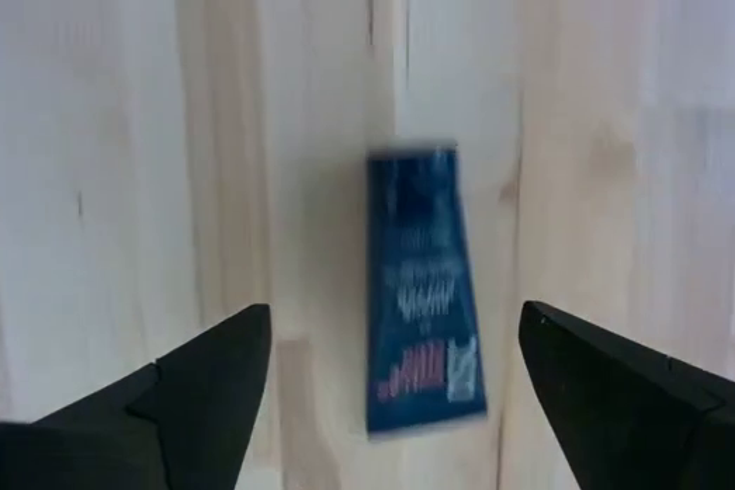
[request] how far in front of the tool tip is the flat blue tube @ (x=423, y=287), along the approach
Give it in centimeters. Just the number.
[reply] 3.3
